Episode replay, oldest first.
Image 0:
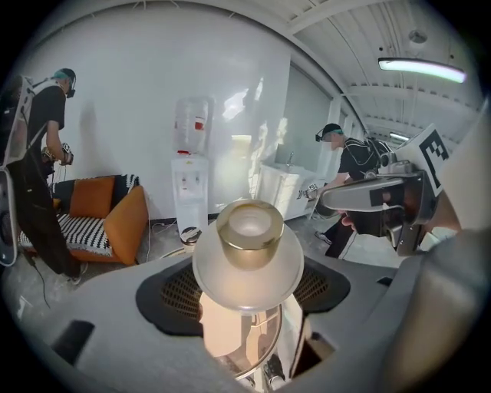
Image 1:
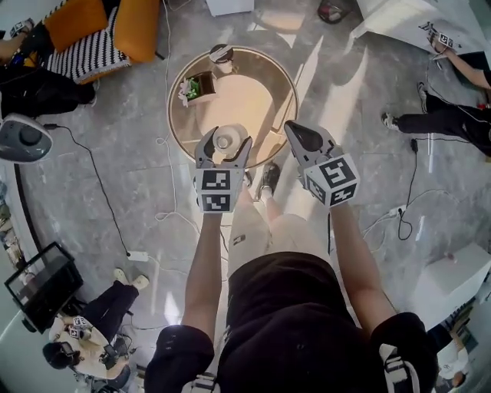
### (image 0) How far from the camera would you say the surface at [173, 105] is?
80.8 cm

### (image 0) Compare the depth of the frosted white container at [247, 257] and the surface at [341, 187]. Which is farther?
the surface at [341, 187]

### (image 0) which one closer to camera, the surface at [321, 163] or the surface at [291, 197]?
the surface at [291, 197]

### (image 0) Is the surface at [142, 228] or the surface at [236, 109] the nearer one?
the surface at [142, 228]

